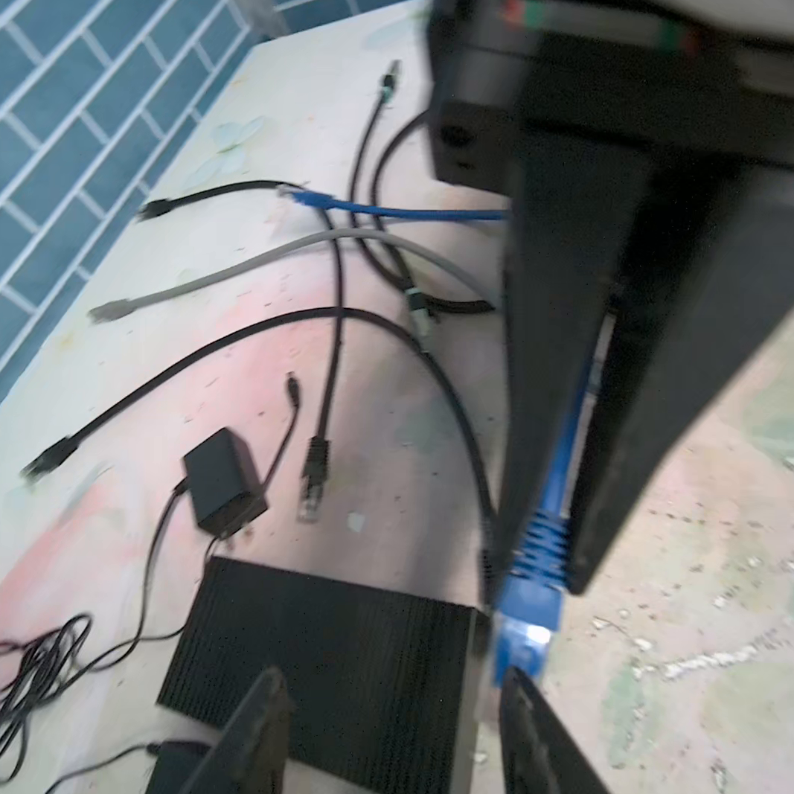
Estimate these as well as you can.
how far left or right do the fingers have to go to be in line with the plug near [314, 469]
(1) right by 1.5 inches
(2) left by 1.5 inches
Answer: (2) left by 1.5 inches
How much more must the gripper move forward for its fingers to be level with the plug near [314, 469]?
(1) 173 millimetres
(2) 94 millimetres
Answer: (1) 173 millimetres
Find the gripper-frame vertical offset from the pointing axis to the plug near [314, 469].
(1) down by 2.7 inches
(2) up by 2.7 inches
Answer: (1) down by 2.7 inches
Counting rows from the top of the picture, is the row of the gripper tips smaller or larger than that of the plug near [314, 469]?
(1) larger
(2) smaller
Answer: (1) larger
